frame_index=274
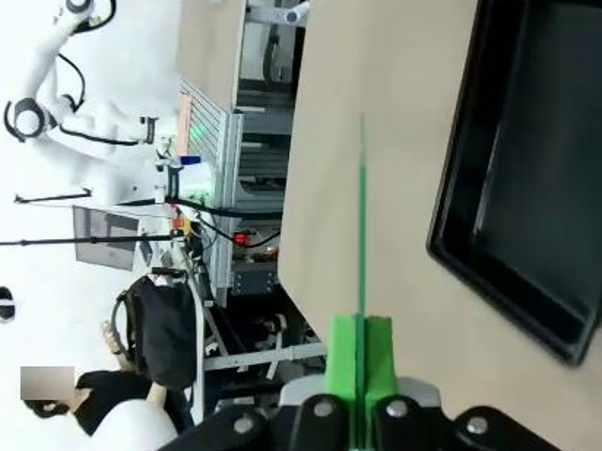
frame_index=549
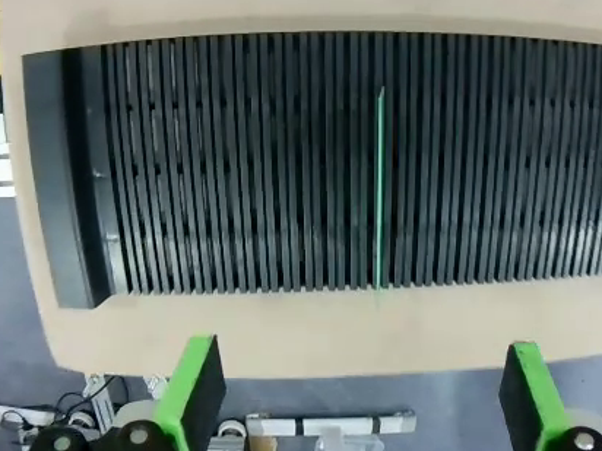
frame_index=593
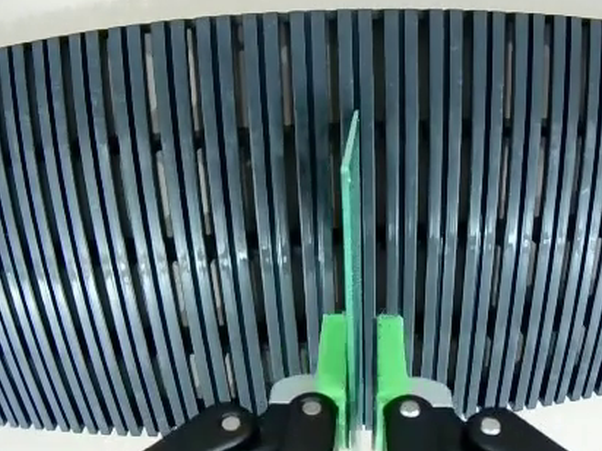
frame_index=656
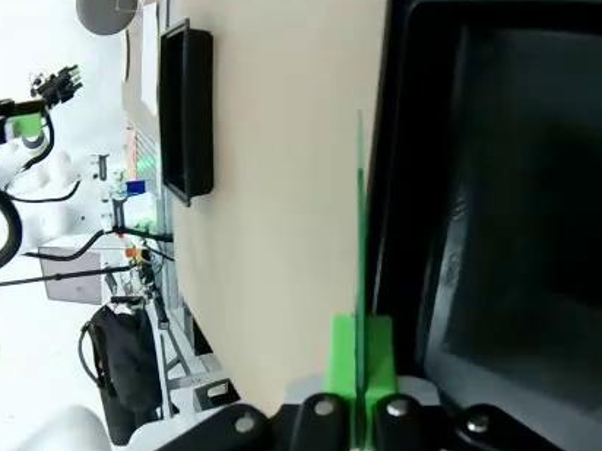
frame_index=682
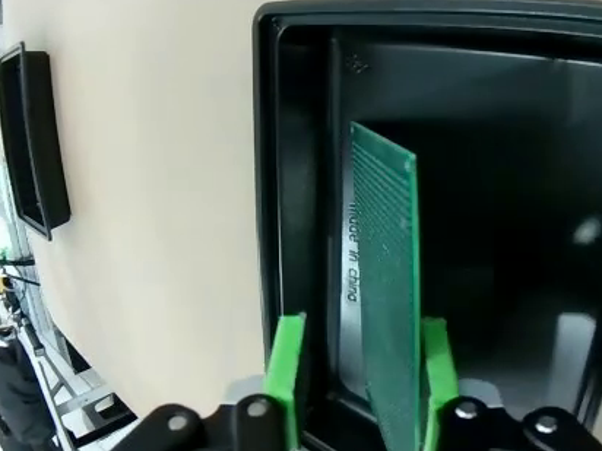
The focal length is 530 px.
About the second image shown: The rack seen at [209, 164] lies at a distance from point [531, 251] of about 0.8 feet.
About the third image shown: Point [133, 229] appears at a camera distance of 0.6 feet.
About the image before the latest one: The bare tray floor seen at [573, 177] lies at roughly 0.5 feet from the camera.
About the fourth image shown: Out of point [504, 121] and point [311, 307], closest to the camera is point [504, 121].
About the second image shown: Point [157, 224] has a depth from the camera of 1.2 feet.
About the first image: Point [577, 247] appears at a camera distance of 0.8 feet.
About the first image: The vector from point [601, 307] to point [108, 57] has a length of 9.7 feet.
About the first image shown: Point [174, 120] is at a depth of 7.7 feet.
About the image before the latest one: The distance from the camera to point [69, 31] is 9.2 feet.
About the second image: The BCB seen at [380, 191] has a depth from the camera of 1.1 feet.
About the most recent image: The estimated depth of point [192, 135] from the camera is 0.9 feet.
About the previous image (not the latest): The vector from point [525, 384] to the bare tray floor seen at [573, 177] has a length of 0.3 feet.
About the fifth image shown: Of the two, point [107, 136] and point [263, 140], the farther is point [107, 136].
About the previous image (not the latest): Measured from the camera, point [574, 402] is 0.5 feet away.
